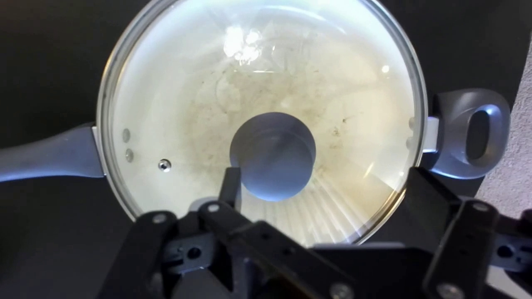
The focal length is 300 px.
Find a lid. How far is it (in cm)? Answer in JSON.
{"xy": [270, 87], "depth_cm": 32.1}
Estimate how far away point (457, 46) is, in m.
0.323
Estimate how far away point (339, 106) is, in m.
0.319
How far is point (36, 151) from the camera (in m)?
0.265
